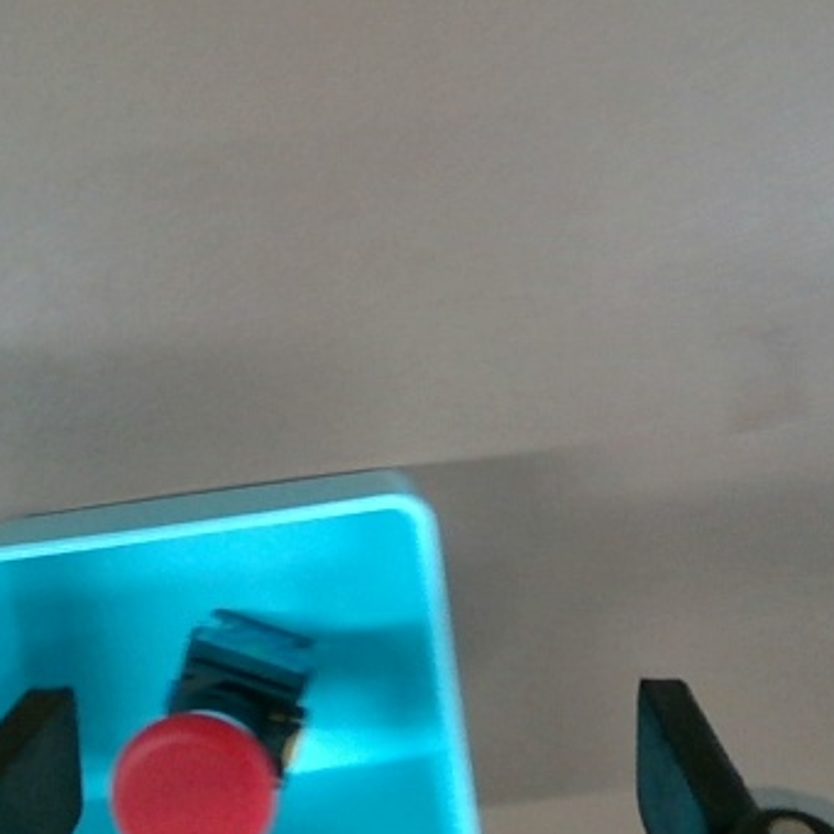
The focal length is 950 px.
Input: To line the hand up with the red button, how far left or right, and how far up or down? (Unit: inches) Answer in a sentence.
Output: The horizontal and vertical correction to target the red button is 1.6in to the left and 1.6in down.
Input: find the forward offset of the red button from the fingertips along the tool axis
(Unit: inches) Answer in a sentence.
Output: The gripper's remaining advance to be level with the red button is 1.7in.
